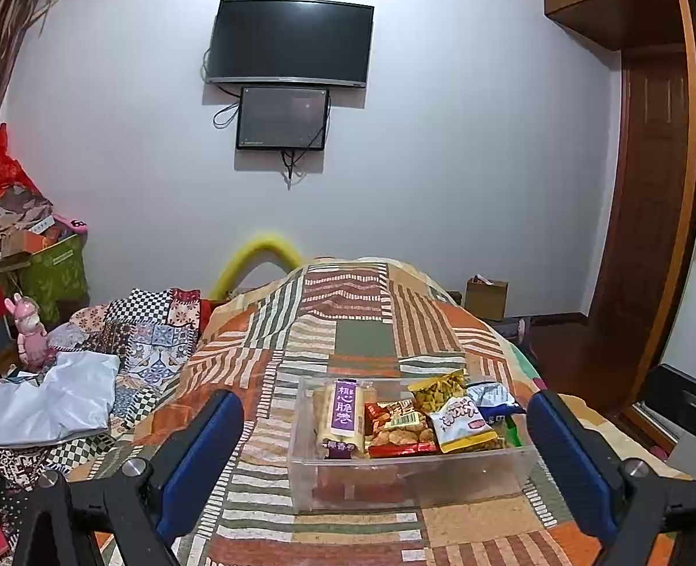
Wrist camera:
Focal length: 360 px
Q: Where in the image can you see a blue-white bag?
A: (491, 398)
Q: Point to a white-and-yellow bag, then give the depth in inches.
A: (465, 425), 12.0 inches
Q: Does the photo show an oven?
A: Nope.
